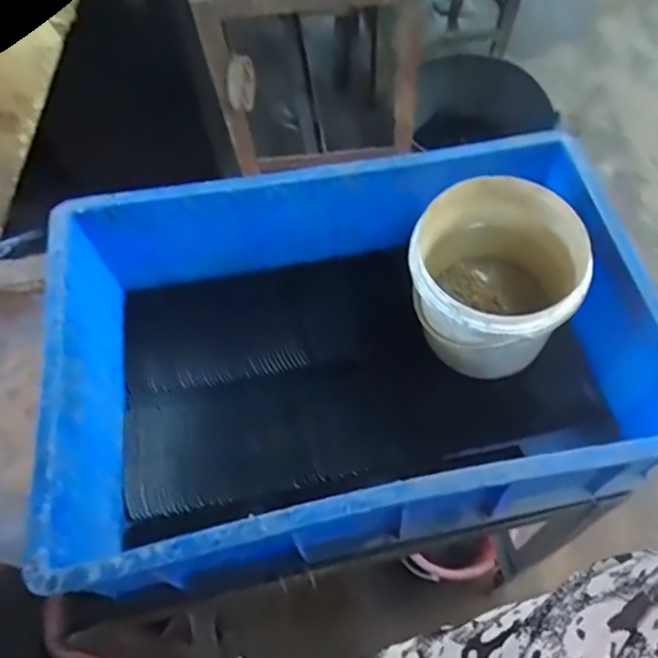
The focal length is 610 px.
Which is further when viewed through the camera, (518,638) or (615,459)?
(615,459)

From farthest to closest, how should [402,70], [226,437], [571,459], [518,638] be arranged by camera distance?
1. [402,70]
2. [226,437]
3. [571,459]
4. [518,638]

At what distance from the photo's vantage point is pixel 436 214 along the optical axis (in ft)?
1.890

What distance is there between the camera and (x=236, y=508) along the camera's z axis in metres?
0.591

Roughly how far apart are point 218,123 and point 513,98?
0.728 meters

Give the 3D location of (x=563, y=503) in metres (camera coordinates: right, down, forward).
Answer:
(0.230, 0.171, 0.576)

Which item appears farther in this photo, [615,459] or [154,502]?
[154,502]

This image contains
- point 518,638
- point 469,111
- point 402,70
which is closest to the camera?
point 518,638

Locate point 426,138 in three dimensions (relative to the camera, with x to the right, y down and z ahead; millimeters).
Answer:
(270, -522, 1625)

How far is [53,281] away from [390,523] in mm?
365

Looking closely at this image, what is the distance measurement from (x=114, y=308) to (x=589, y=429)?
50.8cm

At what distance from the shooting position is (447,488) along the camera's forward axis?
0.443m

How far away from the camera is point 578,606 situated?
0.184 metres

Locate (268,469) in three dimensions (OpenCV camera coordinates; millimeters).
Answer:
(-55, 134, 597)

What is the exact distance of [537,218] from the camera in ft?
1.900

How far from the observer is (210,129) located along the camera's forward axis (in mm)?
1222

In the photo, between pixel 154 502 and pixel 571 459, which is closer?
pixel 571 459

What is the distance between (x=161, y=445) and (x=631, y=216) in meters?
1.523

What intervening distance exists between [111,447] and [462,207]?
15.67 inches

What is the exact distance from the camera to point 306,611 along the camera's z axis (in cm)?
103.4

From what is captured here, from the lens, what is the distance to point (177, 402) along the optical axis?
25.14 inches

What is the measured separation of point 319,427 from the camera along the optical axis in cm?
63.1

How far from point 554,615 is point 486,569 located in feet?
2.854
